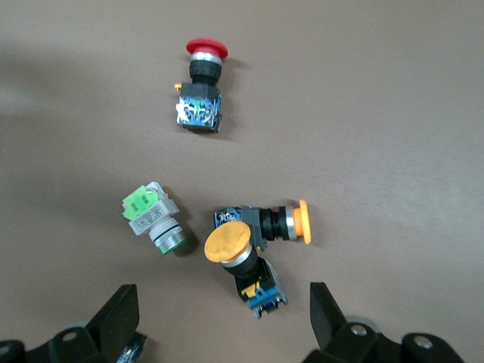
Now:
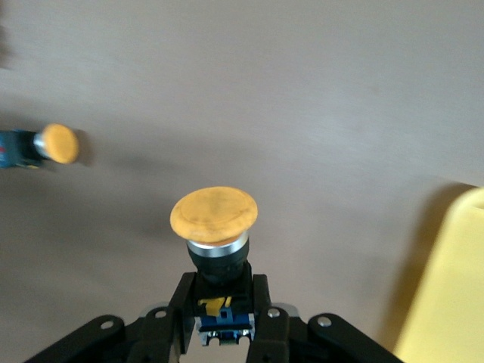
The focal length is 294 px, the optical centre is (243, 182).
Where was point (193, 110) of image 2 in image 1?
[449, 181]
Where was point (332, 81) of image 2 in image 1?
out of view
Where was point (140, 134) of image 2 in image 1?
[384, 209]
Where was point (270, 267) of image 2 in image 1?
out of view
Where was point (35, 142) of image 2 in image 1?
[285, 221]
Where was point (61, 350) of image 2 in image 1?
on the gripper
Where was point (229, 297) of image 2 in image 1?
moved
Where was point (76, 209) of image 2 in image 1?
[302, 298]
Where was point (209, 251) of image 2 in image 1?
moved
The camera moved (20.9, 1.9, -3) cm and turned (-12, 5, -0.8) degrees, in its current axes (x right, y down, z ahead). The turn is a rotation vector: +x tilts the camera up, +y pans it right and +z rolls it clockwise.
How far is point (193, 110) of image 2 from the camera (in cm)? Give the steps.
Same point in image 1: (449, 181)
Lens distortion: small
Without the rotation = (449, 181) rotated by (12, -5, 0.8) degrees = (417, 123)
Shift in x = 417 − 193 = 224 px
Pixels from centre = 417 − 243 = 174 px
Depth = (focal length × move right − pixels from centre × move ahead) / shift = (294 × 20.9 − 174 × (-3)) / 224 = (6144.6 − (-522)) / 224 = 6666.6 / 224 = 29.8 cm
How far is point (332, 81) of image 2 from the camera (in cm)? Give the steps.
Same point in image 1: out of view, so can't triangulate
Depth by eye ≈ 28.6 cm
